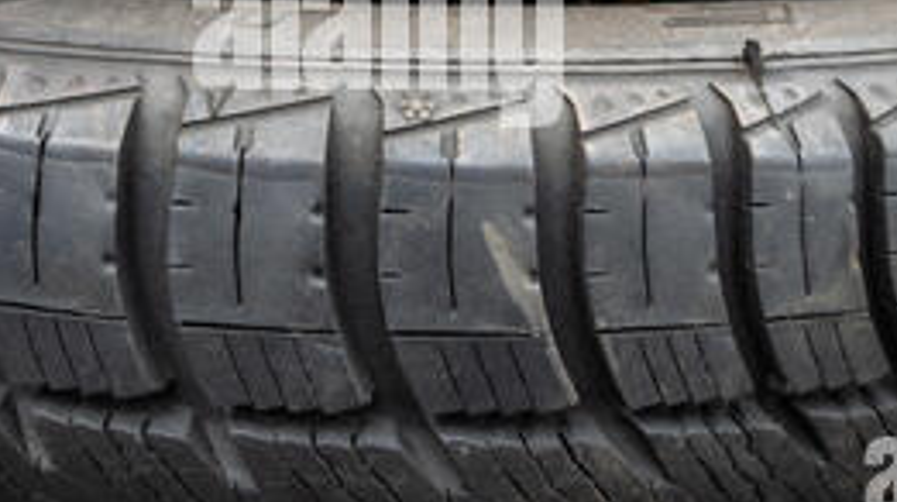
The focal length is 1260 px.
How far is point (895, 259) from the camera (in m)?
0.18
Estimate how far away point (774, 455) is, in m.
0.19
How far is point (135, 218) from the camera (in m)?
0.18
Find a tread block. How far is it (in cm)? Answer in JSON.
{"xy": [60, 238], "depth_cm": 17.8}
